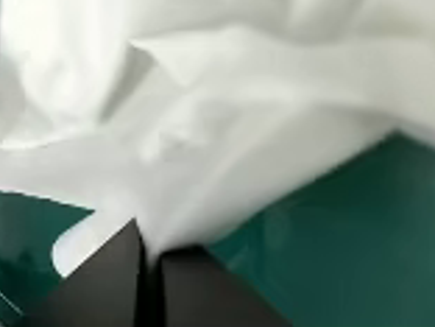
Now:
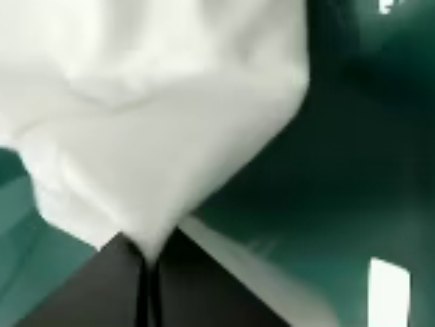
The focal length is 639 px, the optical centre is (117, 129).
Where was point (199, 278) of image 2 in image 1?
on the gripper
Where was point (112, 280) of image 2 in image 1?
on the gripper
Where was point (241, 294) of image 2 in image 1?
on the gripper
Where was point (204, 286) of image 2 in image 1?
on the gripper
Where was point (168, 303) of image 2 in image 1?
on the gripper
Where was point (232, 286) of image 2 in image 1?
on the gripper
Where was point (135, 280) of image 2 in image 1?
on the gripper
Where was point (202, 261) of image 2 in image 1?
on the gripper
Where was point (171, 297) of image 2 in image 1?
on the gripper
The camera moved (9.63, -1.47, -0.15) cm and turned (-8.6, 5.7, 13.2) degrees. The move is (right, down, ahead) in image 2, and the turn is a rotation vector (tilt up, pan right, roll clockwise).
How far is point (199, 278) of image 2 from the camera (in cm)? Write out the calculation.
Match in image 1: it moves with the camera, so can't triangulate
Depth by eye ≈ 12.5 cm
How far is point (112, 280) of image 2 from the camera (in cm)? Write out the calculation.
Match in image 1: it moves with the camera, so can't triangulate
Depth by eye ≈ 12.4 cm
